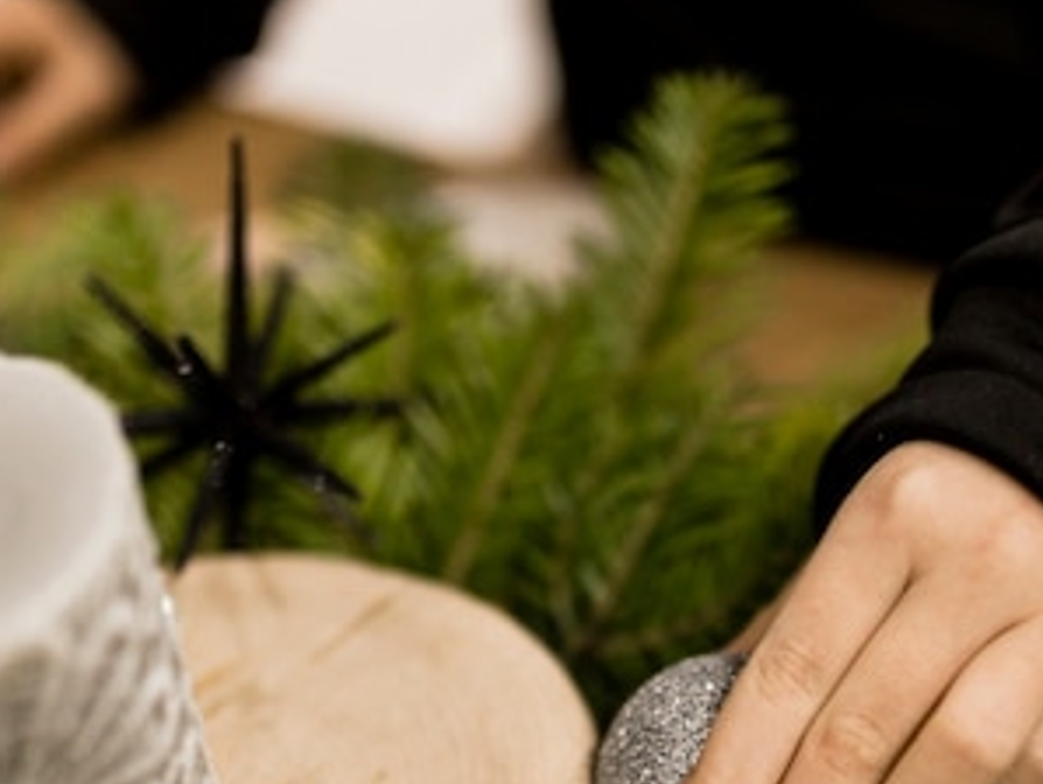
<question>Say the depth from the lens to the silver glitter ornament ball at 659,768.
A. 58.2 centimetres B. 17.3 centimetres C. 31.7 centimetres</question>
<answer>A.</answer>
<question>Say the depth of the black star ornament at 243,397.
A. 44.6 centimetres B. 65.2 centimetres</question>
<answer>B.</answer>
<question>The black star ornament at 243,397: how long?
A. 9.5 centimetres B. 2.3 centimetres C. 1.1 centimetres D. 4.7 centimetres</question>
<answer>A.</answer>
